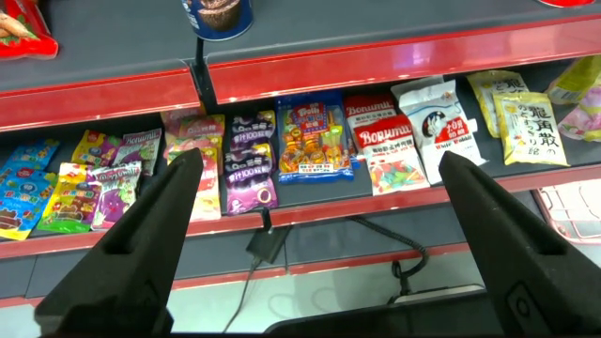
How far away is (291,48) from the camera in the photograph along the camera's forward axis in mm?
294

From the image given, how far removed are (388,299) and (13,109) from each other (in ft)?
3.639

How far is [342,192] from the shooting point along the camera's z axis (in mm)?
671

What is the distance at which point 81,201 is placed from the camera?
782mm

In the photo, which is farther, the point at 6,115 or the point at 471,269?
the point at 471,269

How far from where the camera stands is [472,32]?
0.298 metres

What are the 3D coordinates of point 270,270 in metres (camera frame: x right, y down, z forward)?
(-0.101, 0.327, 1.032)

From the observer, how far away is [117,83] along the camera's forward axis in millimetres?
298

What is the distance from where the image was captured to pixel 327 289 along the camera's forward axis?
1118 mm

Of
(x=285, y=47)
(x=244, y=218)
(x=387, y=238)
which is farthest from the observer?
(x=387, y=238)

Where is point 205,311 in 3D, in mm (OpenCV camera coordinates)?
(-345, 495, 1098)

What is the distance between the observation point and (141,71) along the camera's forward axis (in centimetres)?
29.7

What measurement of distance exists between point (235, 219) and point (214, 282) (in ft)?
1.549

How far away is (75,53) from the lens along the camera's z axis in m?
0.318

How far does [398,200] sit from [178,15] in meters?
0.543

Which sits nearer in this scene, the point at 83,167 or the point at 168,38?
the point at 168,38

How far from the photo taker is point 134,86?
0.300 meters

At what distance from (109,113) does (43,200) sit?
0.614m

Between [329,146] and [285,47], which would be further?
[329,146]

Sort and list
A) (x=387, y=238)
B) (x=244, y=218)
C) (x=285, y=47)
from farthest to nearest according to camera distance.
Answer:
(x=387, y=238)
(x=244, y=218)
(x=285, y=47)

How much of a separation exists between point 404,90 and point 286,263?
64.8 centimetres

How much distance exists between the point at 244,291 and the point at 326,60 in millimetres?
1002

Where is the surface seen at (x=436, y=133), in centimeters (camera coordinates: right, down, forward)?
(30.1, -8.9, 68.3)
